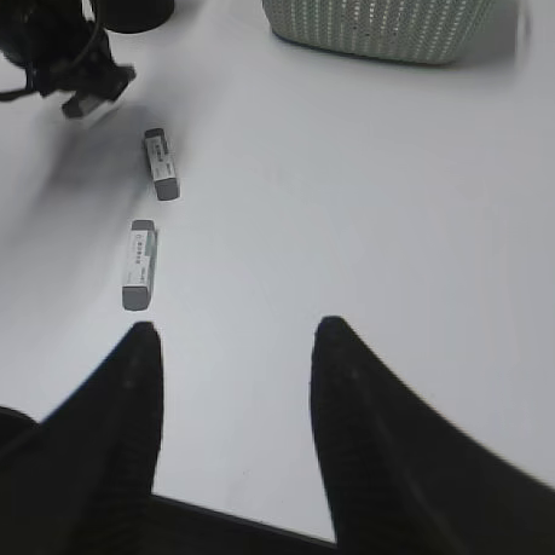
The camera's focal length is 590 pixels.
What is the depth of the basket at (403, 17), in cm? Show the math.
True span ≈ 16.5 cm
Opposite edges: (269, 19), (485, 19)
Span in pixels = 485 − 269 = 216 px
Depth = focal length × true span ÷ span in pixels = 590 × 16.5 ÷ 216 = 45.1 cm
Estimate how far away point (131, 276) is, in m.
0.366
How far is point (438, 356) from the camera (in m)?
0.340
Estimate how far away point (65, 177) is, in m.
0.425
